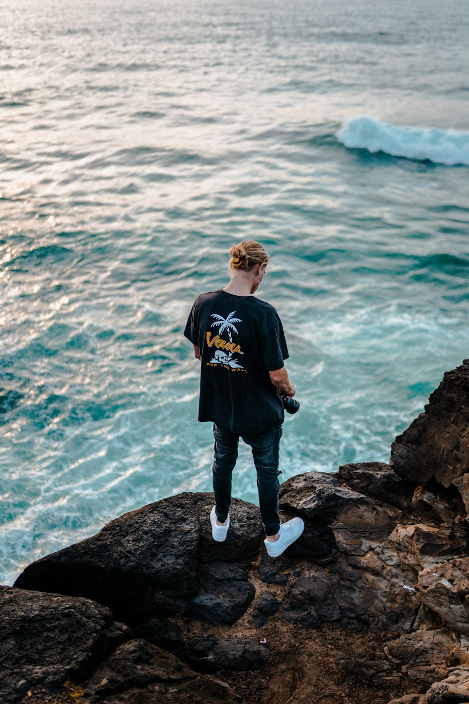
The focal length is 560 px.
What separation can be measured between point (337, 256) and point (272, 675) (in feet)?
33.0

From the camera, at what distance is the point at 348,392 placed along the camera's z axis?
8078 millimetres

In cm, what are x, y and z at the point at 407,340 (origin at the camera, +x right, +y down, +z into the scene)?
(286, -19, 917)

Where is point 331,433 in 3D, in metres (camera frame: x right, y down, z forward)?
(1.27, 1.07, 7.27)

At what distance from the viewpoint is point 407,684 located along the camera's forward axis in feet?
10.4

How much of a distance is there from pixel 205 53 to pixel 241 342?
3478cm

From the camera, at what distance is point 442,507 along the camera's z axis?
4113 mm

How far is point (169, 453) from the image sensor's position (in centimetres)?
702

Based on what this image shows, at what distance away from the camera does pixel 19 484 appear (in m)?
6.36

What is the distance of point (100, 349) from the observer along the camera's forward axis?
8.91 metres

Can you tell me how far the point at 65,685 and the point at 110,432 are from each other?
4619 mm

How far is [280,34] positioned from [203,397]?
4215 cm

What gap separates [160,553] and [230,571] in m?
0.53

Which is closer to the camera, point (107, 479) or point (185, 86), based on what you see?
point (107, 479)

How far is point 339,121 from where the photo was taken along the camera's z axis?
20.5m

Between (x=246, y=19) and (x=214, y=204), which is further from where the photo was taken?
(x=246, y=19)

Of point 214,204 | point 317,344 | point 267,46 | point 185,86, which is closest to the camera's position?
point 317,344

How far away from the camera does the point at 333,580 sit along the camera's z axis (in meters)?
3.88

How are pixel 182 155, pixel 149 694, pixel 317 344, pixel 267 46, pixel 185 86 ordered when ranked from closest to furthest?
pixel 149 694
pixel 317 344
pixel 182 155
pixel 185 86
pixel 267 46

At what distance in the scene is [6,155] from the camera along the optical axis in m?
17.5

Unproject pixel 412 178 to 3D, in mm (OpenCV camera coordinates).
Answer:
(5273, -5148, 16484)

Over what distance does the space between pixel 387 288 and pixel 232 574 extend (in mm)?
8075

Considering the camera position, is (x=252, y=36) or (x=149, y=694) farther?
(x=252, y=36)
